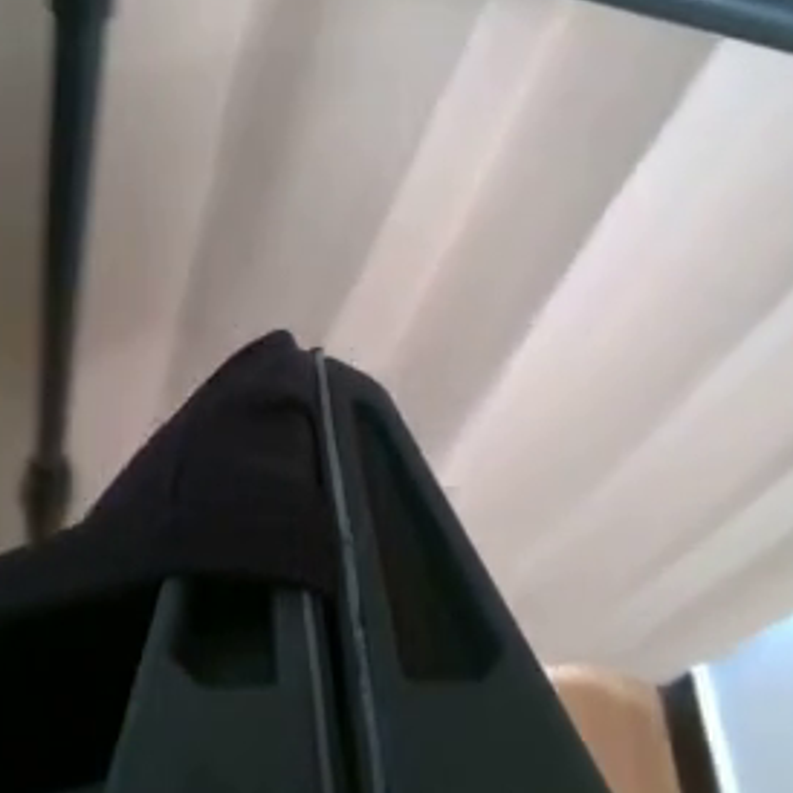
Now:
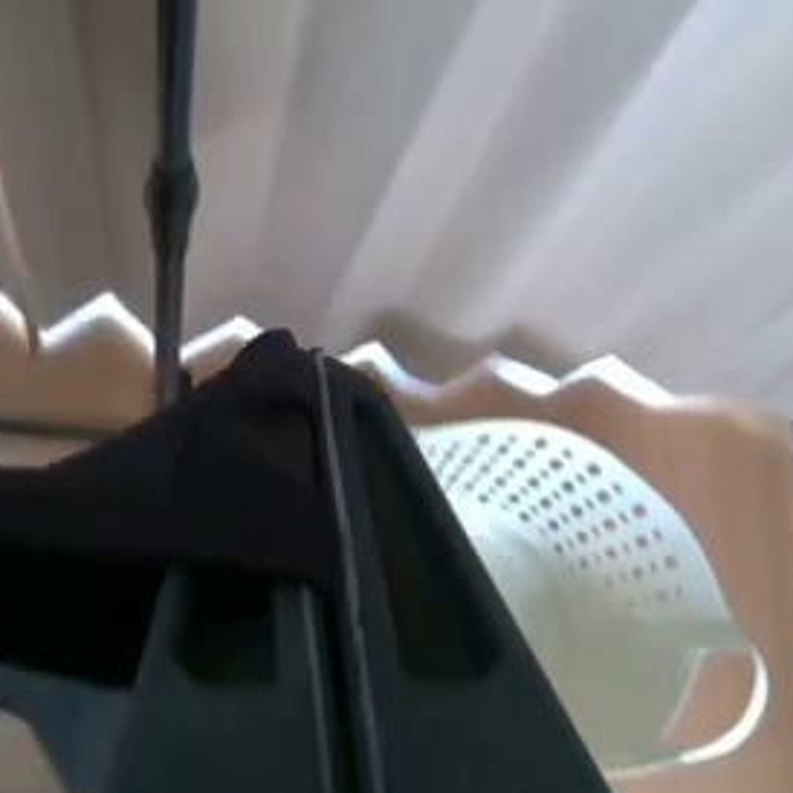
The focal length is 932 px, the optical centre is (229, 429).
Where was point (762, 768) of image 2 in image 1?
out of view
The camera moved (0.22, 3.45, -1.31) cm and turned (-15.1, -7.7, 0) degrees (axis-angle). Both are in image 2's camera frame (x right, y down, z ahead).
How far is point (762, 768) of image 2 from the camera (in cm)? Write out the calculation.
Same point in image 1: out of view, so can't triangulate
Estimated depth ≈ 126.9 cm
